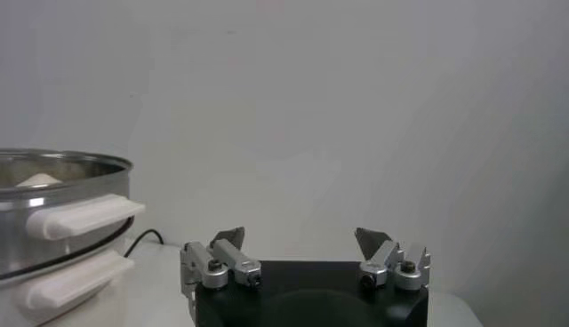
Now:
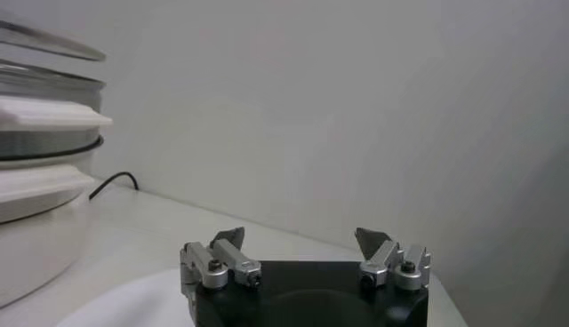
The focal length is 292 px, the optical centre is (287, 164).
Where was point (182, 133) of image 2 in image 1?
[200, 186]
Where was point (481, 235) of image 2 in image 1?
[504, 255]
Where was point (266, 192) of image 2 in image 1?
[286, 233]
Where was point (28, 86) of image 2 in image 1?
[73, 193]
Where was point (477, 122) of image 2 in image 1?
[482, 145]
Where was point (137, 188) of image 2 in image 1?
[162, 243]
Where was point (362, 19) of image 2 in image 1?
[357, 63]
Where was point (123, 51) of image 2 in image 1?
[137, 115]
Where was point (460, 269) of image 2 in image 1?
[488, 291]
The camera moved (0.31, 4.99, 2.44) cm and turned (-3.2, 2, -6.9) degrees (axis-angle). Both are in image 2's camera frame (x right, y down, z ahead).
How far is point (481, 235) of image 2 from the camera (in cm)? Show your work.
Match in image 1: (504, 255)
Lens distortion: small
Corrected for the turn = (504, 255) rotated by (3.2, -2, 6.9) degrees = (474, 259)
Shift in y = 259 - 235 = 24 px
Pixels from centre = 259 - 164 = 95 px
Depth = (focal length · move down - pixels from centre · move ahead) / shift = (292 · 4.99 - 95 · 2.44) / 24 = (1457.08 - 231.8) / 24 = 1225.28 / 24 = 51.1 cm
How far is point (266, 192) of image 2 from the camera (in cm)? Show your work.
Match in image 1: (286, 233)
Lens distortion: small
Corrected for the turn = (286, 233) rotated by (3.2, -2, 6.9) degrees = (269, 215)
Shift in y = 215 - 192 = 23 px
Pixels from centre = 215 - 164 = 51 px
Depth = (focal length · move down - pixels from centre · move ahead) / shift = (292 · 4.99 - 51 · 2.44) / 23 = (1457.08 - 124.44) / 23 = 1332.64 / 23 = 57.9 cm
